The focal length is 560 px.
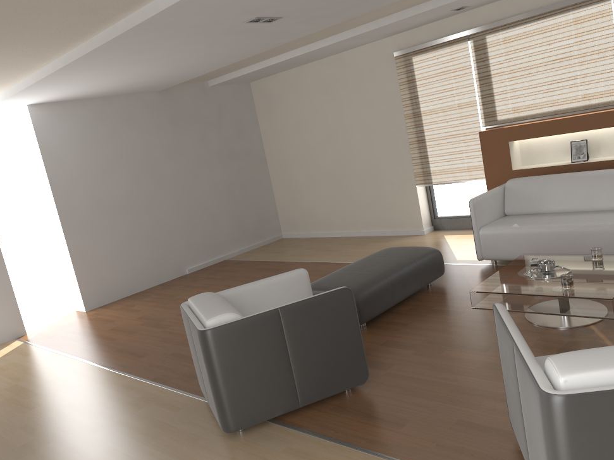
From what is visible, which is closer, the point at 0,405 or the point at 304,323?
the point at 304,323

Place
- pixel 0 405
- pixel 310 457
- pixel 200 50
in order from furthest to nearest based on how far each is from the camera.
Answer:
pixel 200 50 → pixel 0 405 → pixel 310 457

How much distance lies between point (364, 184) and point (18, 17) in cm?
504

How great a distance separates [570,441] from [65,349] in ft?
16.3

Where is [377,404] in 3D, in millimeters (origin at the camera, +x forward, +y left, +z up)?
(3169, -402, -988)

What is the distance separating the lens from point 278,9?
4.27 meters

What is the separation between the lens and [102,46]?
14.1ft

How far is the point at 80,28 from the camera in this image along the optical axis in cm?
398

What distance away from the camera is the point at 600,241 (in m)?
4.55

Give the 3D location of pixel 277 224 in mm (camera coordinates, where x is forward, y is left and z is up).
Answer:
(9089, 482, 87)

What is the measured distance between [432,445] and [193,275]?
17.9ft

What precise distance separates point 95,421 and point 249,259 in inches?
173

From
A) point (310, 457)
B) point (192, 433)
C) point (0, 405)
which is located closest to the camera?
point (310, 457)

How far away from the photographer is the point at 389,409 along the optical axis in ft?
10.1

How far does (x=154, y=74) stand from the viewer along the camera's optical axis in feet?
20.0

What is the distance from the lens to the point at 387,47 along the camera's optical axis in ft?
22.7

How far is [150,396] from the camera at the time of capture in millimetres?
3924

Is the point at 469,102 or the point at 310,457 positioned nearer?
the point at 310,457

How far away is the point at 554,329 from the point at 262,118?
6.10 metres

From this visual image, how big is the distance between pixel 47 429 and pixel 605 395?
136 inches

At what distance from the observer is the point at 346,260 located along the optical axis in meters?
6.76

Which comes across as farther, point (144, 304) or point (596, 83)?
point (144, 304)

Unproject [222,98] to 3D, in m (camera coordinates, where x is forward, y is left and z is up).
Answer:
(8.37, 1.26, 1.95)
